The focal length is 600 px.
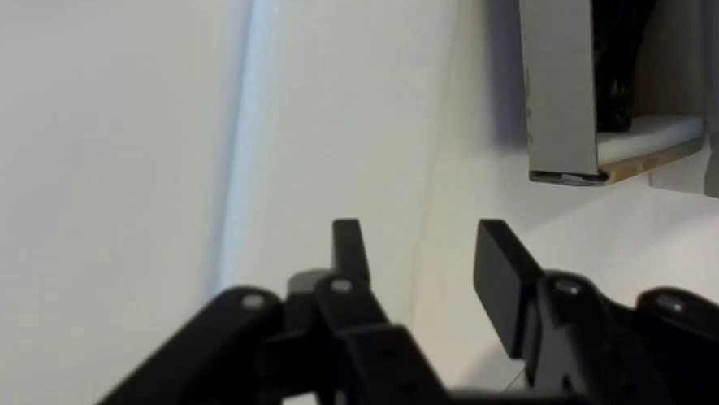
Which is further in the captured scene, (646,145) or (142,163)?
(646,145)

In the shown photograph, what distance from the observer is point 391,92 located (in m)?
0.330

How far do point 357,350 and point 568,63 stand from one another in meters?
0.258

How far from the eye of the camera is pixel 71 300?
26.8cm

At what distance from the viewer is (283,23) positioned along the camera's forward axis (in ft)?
0.976

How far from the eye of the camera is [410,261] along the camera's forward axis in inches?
13.74

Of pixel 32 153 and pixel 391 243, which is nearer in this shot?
pixel 32 153

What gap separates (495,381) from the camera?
1.280 feet

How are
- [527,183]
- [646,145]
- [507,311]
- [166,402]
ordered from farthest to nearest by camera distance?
[527,183] → [646,145] → [507,311] → [166,402]

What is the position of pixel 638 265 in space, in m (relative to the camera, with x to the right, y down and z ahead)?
(0.194, 0.044, 0.437)

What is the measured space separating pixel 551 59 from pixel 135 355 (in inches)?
10.16

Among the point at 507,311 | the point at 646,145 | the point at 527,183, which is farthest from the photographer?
the point at 527,183

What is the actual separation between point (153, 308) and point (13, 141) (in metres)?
0.101

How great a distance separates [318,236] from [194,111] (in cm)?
9.3

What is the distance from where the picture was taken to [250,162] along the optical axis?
0.980 feet

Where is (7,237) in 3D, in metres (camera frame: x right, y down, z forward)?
(-0.156, 0.016, 0.252)

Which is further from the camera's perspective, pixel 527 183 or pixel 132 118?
pixel 527 183

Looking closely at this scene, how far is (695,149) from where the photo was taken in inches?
14.58

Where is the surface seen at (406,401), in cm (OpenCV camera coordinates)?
(0.7, 2.8, 8.7)

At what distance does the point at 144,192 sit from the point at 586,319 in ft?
0.718

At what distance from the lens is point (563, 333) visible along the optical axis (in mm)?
109

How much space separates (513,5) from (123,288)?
26.9 cm

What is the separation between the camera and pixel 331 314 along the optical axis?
0.378 ft
